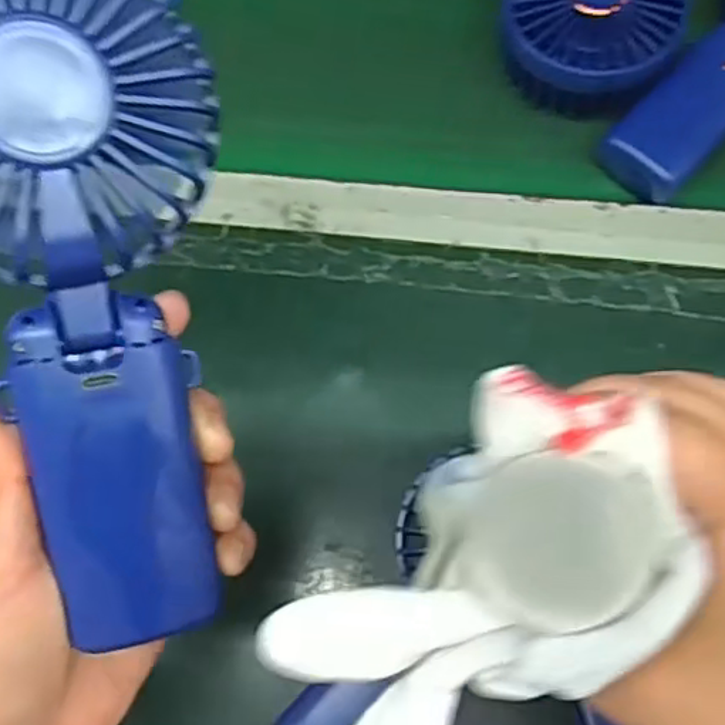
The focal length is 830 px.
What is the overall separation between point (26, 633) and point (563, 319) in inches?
10.86

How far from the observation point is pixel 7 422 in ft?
0.71

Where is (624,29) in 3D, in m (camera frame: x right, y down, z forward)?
(0.124, -0.156, 0.403)

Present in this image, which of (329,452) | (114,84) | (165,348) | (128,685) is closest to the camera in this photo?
(114,84)

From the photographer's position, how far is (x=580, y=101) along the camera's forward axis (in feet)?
1.39

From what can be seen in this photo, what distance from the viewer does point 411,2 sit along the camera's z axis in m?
0.49

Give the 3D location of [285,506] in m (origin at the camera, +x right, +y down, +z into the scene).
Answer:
(-0.037, 0.068, 0.386)

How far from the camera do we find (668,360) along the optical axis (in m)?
0.39

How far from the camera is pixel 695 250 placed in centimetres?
41.4

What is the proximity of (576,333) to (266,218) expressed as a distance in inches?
6.41

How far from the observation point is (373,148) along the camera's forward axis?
0.50 metres

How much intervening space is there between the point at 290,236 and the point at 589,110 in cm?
16.2

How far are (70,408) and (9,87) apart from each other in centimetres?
7.6

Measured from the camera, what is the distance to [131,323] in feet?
0.70

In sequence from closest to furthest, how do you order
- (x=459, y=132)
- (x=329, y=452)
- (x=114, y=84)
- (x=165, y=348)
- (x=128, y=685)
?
(x=114, y=84)
(x=165, y=348)
(x=128, y=685)
(x=329, y=452)
(x=459, y=132)

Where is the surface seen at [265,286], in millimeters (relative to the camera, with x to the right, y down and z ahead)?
(-47, -36, 403)

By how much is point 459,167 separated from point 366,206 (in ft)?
0.33

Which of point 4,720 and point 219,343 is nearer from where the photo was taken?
point 4,720

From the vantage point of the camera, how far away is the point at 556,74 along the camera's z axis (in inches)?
15.98

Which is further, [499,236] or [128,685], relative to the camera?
[499,236]

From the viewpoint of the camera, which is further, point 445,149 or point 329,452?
point 445,149

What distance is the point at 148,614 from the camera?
0.22 m

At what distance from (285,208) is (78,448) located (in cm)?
23.4
